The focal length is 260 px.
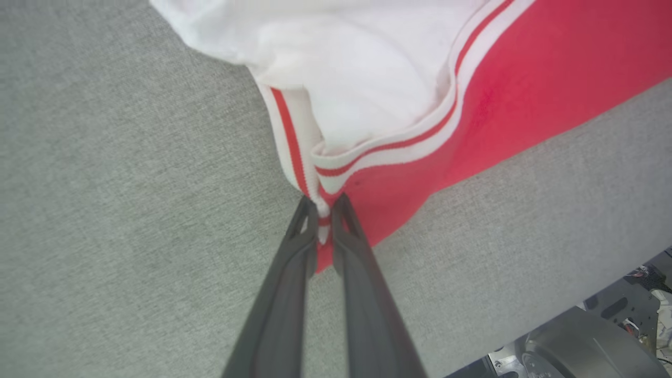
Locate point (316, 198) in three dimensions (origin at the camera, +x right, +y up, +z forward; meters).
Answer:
(-0.008, -0.007, 0.103)

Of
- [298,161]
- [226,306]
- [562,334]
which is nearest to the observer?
[298,161]

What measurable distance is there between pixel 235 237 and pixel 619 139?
0.234 m

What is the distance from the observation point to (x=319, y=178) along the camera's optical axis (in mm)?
110

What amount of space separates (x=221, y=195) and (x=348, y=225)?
0.244ft

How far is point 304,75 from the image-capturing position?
12.0 cm

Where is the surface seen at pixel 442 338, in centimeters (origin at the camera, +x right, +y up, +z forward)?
(6.9, -10.2, 16.3)

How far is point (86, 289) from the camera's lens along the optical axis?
130 mm

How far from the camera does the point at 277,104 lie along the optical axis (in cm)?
12.1

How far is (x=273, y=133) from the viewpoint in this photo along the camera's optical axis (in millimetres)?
128

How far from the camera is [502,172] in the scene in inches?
5.66

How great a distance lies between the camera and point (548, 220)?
15.6 cm

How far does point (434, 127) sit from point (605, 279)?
0.181 m

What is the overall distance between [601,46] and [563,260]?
130mm

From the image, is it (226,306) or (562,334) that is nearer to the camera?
(226,306)

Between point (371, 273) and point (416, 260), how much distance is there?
9.2 cm

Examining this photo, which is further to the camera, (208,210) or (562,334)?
(562,334)

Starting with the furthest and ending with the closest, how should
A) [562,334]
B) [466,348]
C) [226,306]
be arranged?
[562,334] > [466,348] > [226,306]

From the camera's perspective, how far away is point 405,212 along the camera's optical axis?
5.42 inches

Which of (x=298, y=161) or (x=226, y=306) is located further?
(x=226, y=306)

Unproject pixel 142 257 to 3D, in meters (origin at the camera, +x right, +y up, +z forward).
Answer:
(-0.100, -0.040, 0.130)

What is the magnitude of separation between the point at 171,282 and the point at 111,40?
0.125 m

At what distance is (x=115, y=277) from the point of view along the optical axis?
0.426 feet
